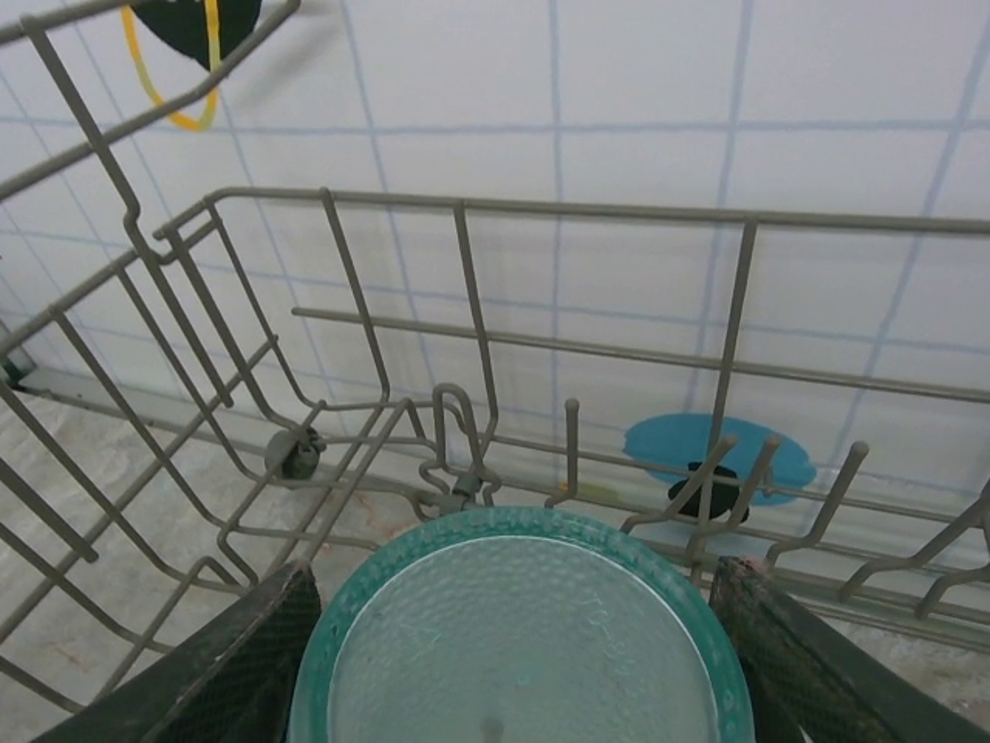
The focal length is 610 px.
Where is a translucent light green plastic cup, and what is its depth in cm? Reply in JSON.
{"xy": [500, 626], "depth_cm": 8.3}
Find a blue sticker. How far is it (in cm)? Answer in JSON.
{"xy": [672, 440], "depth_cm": 30.1}
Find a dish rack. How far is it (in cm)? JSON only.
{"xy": [418, 424], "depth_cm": 31.1}
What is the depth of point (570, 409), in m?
0.220
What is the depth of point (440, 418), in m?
0.313
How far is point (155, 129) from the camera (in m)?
0.296
